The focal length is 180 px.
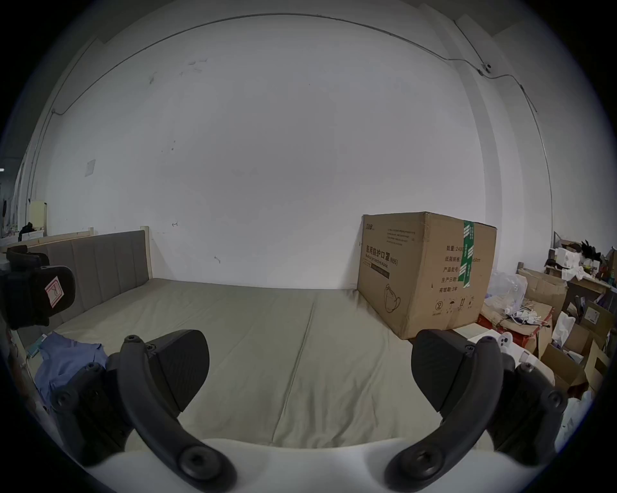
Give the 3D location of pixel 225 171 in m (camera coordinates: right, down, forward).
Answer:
(-0.521, -0.471, 1.008)

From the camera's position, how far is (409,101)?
978mm

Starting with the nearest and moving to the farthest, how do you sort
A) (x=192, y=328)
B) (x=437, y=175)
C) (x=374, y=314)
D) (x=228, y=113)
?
(x=192, y=328) → (x=374, y=314) → (x=228, y=113) → (x=437, y=175)

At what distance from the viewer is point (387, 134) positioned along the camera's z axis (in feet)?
3.395

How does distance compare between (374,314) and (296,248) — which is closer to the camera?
(374,314)

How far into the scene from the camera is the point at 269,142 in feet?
3.295

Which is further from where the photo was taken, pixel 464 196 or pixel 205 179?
pixel 464 196

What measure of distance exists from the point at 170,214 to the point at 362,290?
4.505 ft

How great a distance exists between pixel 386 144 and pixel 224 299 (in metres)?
1.393

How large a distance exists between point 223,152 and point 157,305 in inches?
38.09

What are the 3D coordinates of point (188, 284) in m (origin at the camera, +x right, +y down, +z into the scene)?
(-0.785, 0.243, 1.010)

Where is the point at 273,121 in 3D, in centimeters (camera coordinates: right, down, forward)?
(-22.5, -81.0, 98.2)

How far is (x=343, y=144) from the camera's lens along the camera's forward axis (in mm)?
1040

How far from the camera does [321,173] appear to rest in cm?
106.5

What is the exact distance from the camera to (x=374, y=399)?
33.2 centimetres

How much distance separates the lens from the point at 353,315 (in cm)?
80.6

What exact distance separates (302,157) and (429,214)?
0.807 m

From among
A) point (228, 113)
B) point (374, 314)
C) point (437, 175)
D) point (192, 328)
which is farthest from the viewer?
point (437, 175)

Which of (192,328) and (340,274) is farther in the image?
(340,274)

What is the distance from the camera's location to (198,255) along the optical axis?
1.064 metres

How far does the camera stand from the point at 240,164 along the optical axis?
3.317 feet

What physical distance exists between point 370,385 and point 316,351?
21.7 cm

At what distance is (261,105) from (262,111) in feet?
0.182
